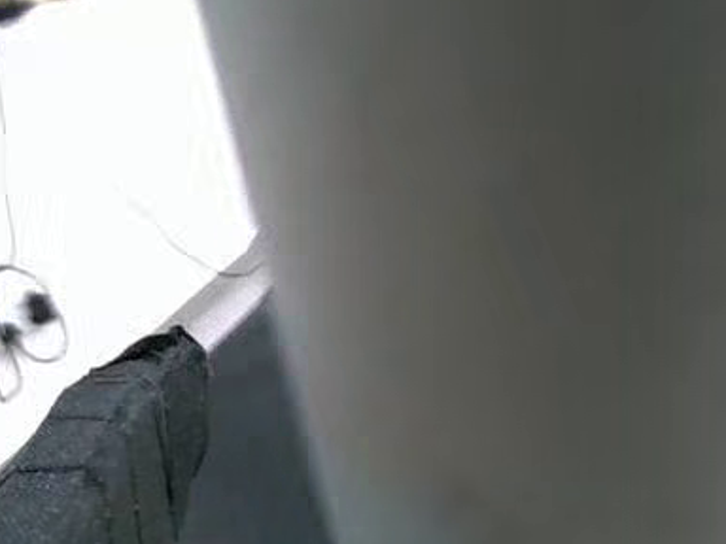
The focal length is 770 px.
Q: Measure point (19, 463) to point (575, 373), straight line. Use centimetres. Roughly is fine.
A: 6cm
Q: Please report the distance between the lens and point (575, 373). Use centimetres. Roughly is fine.
A: 4cm
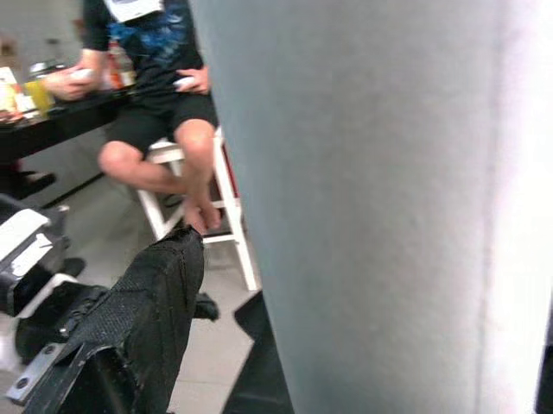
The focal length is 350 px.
Q: Measure point (143, 392) to point (196, 122), straight line. Use centimetres. Roughly is fine.
A: 100cm
Q: Please report the distance between the lens and point (164, 359). Use centimetres. Roughly is fine.
A: 7cm
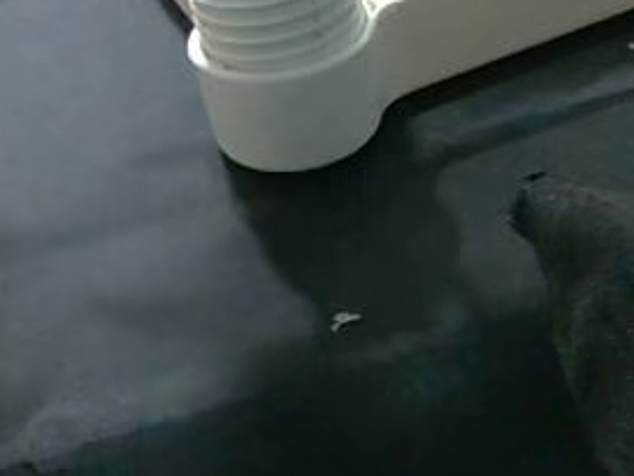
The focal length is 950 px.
Q: Measure the socket near (279, 77) to point (135, 214), straight line. Use centimetres. Roughly is fine.
A: 6cm
Q: Please report the distance between the lens and the socket near (279, 77). Use centimetres. Roughly is fine.
A: 26cm
